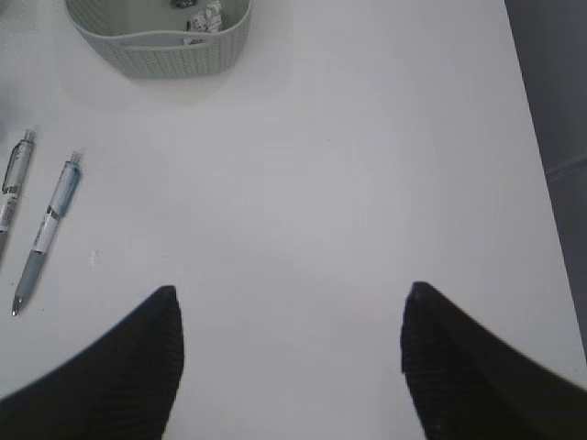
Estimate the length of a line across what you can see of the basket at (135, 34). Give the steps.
Physical span ≈ 13.2 cm
Edge pixels: (85, 39), (246, 39)
Apparent span = 246 - 85 = 161 px
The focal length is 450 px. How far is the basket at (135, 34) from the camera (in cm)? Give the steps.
Distance = focal length × physical span / apparent span = 450 × 13.2 / 161 = 36.9 cm
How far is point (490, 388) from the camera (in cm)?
7.4
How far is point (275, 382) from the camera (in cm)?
40.2
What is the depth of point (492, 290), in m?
0.442
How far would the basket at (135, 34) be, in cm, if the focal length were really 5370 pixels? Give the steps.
Distance = focal length × physical span / apparent span = 5370 × 13.2 / 161 = 440.3 cm
